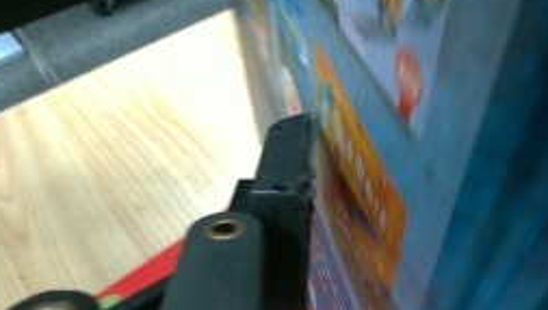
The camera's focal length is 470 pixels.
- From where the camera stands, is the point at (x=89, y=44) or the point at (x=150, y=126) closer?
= point at (x=150, y=126)
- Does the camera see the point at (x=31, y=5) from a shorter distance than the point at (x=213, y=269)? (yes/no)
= No
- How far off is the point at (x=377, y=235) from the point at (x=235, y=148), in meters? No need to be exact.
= 0.30
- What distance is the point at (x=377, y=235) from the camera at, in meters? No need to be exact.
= 0.07
